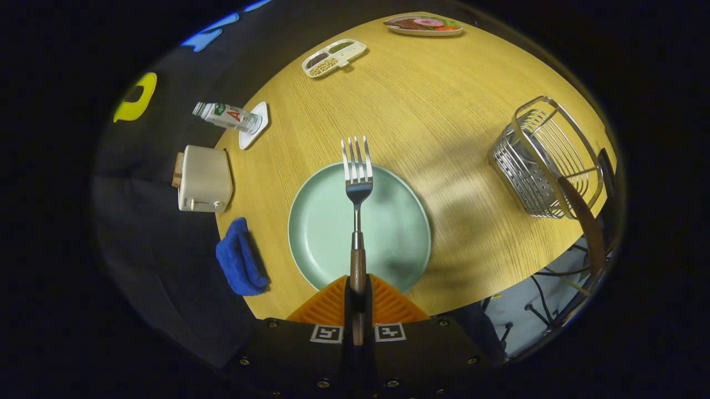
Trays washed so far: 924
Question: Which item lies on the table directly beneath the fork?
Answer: A pale green plate

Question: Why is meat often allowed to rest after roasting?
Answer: Resting allows the juices to redistribute, so that the meat remains moist when it is carved.

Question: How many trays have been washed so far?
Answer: So far, 924 trays have been washed.

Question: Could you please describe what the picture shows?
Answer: A gripper holds a fork above a pale green plate on a wooden table, with a wire basket, a toaster, a bottle, a blue cloth and dishes of food arranged around it.

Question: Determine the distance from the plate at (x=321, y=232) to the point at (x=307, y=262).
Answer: Roughly 5.8cm

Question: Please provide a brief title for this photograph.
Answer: Gripper Holding a Fork

